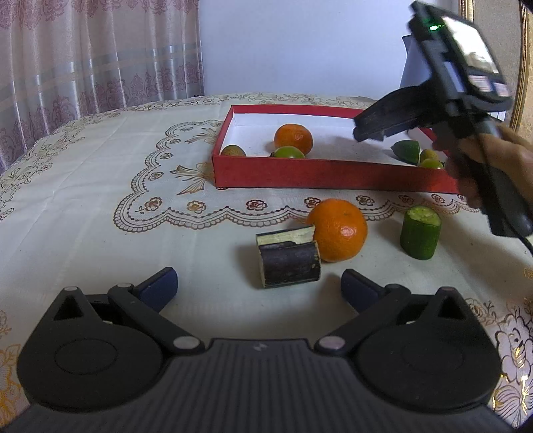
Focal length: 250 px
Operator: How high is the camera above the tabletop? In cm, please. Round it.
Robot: It's 13 cm up.
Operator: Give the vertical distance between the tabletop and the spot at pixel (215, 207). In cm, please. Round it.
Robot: Its height is 0 cm.
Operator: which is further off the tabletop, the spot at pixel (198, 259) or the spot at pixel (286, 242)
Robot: It's the spot at pixel (286, 242).
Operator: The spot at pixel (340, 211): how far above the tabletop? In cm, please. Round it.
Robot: It's 3 cm up.
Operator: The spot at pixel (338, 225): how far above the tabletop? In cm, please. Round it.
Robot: It's 3 cm up.
